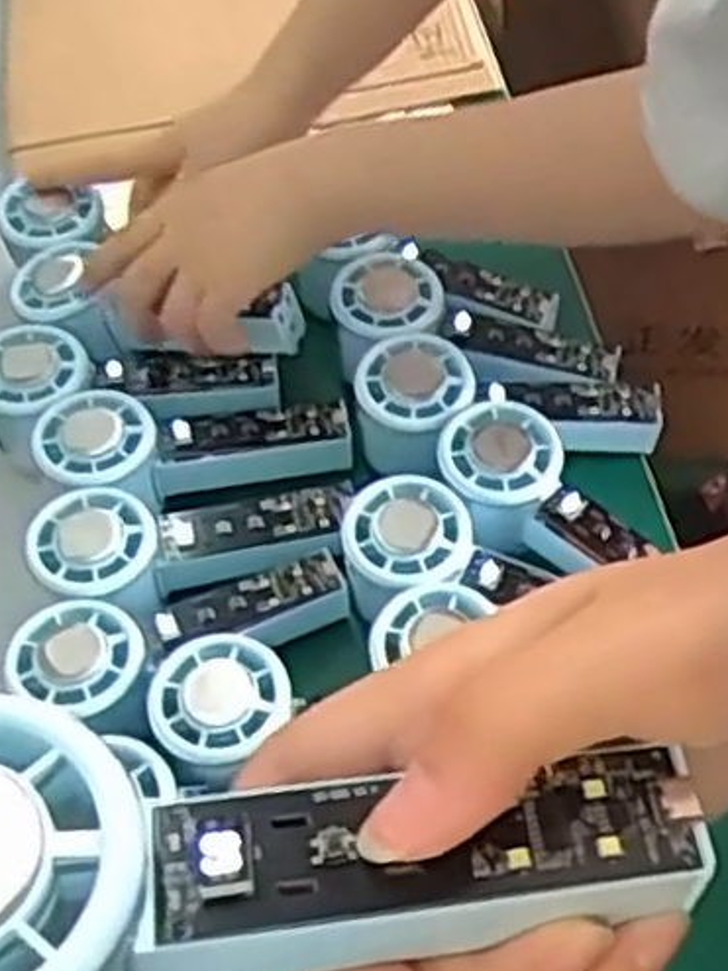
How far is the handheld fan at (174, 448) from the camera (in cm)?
62.9
